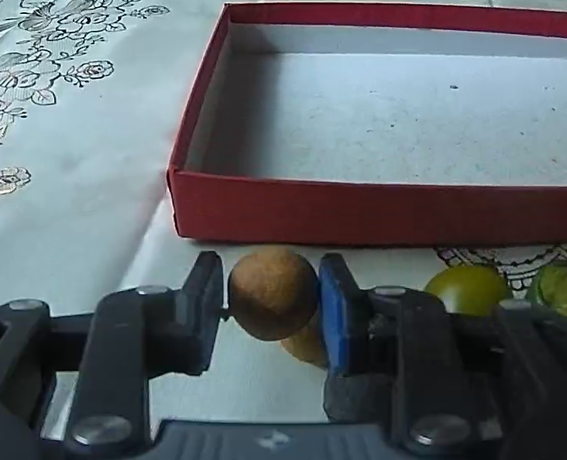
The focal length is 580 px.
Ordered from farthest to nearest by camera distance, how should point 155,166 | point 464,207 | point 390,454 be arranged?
point 155,166
point 464,207
point 390,454

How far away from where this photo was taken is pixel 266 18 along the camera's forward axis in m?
0.35

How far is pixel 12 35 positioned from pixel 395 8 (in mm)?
300

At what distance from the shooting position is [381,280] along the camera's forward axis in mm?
219

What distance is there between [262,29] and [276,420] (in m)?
0.26

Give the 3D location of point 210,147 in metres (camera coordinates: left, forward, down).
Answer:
(0.036, 0.280, -0.040)

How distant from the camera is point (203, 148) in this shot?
0.887ft

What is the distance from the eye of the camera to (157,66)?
1.169 ft

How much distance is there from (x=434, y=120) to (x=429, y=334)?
0.23m

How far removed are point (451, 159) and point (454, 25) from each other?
0.13 metres

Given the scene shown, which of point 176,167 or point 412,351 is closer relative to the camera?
point 412,351

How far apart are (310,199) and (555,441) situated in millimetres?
160

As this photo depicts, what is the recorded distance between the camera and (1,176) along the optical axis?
0.881 feet

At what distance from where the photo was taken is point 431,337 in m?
0.09

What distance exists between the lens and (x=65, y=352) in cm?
9.6

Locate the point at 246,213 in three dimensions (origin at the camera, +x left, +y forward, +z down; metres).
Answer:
(0.014, 0.221, -0.006)

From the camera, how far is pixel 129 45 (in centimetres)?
38.0

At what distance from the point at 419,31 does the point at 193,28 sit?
0.553 feet

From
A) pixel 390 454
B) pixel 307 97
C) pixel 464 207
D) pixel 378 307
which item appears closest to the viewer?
pixel 390 454

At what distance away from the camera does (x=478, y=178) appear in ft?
0.86

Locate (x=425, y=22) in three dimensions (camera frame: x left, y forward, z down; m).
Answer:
(-0.094, 0.351, -0.133)

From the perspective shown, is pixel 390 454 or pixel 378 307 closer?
pixel 390 454

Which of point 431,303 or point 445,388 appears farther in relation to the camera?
point 431,303
